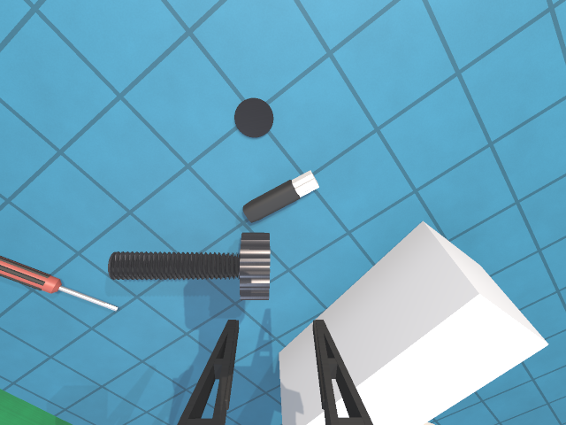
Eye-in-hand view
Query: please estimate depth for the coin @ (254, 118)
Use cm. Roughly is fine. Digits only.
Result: 22
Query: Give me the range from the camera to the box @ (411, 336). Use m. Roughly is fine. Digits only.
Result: 0.22
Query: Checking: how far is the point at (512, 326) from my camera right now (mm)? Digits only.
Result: 211
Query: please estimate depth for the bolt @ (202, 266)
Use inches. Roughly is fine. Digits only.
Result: 10
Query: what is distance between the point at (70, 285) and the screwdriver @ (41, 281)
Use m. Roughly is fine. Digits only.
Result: 0.02
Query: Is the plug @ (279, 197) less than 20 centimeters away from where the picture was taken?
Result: No
